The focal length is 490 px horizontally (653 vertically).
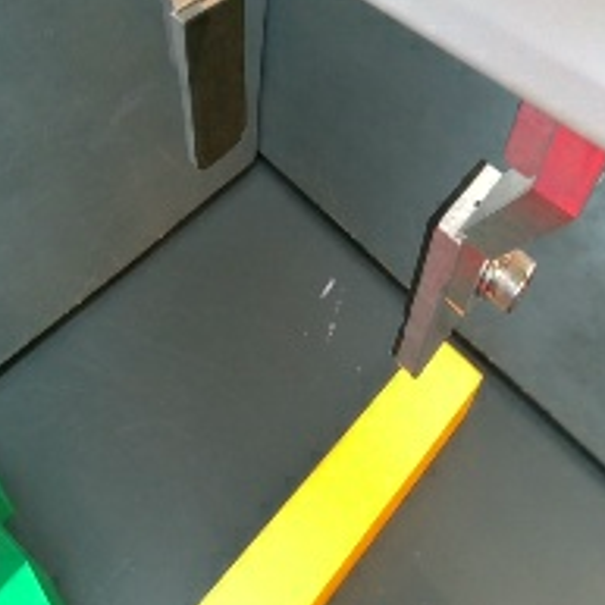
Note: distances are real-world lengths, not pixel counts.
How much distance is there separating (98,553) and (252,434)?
0.106 m

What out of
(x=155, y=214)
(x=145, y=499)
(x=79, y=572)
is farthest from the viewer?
(x=155, y=214)

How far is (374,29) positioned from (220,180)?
0.162 metres

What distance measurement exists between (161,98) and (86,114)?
0.193 feet

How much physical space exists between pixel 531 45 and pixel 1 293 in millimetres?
349

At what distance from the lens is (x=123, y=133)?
357 mm

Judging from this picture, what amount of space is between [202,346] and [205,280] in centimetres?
4.7

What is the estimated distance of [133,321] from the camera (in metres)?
0.357

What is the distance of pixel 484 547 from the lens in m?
0.290

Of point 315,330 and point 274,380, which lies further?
point 315,330

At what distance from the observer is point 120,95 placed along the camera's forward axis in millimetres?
351

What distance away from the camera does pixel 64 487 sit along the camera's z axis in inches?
11.54

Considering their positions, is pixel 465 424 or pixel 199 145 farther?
pixel 465 424

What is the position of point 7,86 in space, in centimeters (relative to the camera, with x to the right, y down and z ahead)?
(-18.5, -10.2, 30.0)

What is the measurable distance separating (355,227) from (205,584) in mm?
228

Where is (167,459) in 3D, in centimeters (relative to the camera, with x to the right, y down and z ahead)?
(-8.6, 7.5, 30.6)

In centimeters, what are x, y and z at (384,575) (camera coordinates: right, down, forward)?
(4.7, 11.8, 27.9)

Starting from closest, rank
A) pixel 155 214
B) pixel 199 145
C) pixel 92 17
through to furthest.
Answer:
pixel 199 145, pixel 92 17, pixel 155 214

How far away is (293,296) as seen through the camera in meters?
0.375

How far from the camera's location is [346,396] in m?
0.335

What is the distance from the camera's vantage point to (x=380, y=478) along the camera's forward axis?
268 millimetres

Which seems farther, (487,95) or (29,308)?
(29,308)

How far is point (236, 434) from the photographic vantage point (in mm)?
317
